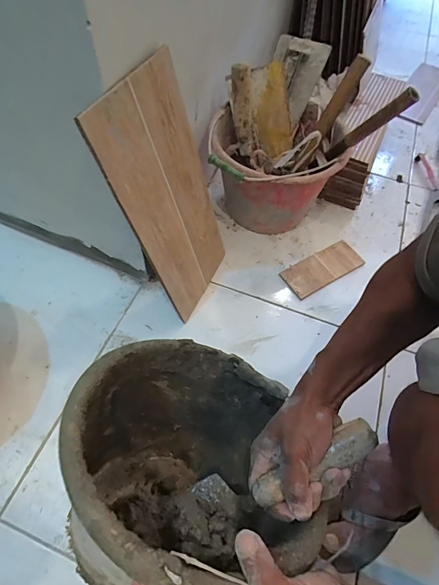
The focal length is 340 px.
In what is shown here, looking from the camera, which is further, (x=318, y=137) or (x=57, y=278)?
(x=57, y=278)

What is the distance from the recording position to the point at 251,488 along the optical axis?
35.7 cm

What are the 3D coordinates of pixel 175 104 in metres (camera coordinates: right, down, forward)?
(-0.064, -0.274, 0.493)

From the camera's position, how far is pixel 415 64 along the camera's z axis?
51.24 inches

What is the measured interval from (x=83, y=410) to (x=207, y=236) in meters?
0.41

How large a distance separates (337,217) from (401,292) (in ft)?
1.72

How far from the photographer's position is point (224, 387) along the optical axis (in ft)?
1.58

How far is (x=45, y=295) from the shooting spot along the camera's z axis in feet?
2.26

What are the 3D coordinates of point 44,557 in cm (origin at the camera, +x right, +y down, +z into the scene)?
(-24.2, 36.5, 46.7)

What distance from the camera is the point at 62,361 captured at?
0.62 meters

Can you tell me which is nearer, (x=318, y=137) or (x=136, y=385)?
(x=136, y=385)

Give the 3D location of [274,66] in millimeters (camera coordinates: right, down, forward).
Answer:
(105, -430, 644)

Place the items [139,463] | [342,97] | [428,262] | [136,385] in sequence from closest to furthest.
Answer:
[428,262], [136,385], [139,463], [342,97]

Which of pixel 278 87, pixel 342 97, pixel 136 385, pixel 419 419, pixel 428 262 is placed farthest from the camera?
pixel 278 87

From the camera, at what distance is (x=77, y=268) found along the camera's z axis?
2.400ft

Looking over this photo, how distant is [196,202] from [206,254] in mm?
118

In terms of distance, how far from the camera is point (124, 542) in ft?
0.81

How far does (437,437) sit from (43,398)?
58.6 centimetres

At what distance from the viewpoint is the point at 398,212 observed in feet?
2.80

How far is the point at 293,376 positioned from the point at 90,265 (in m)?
0.48

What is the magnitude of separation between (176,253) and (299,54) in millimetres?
466

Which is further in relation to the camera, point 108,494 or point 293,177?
point 293,177

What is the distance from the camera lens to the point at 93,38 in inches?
19.29
